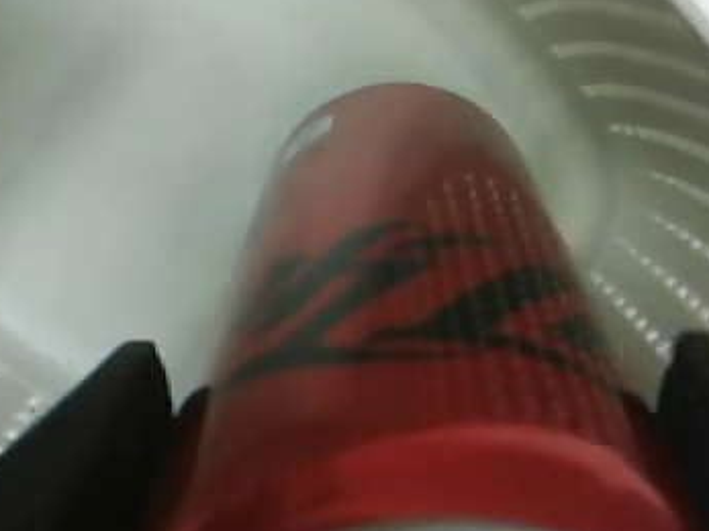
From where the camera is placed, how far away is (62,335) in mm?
284

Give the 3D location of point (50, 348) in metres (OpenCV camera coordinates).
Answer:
(-0.083, 0.022, 0.285)

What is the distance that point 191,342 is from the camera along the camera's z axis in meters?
0.283

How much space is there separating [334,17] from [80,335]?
0.365 ft

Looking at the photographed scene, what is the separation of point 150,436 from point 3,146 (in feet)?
0.594

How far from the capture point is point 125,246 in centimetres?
27.7

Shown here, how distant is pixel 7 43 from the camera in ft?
0.858

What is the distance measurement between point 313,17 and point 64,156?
75 millimetres

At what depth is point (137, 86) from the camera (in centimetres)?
26.6

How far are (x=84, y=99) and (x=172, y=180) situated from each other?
3.0 centimetres

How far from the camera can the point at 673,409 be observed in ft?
0.364

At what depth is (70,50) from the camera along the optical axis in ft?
0.863

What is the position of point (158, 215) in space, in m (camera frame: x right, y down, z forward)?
(-0.052, -0.014, 0.274)

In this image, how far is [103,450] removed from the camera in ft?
0.316

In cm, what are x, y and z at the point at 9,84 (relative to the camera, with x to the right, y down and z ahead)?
(-8.8, -4.7, 26.4)

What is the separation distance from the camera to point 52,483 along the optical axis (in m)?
0.090
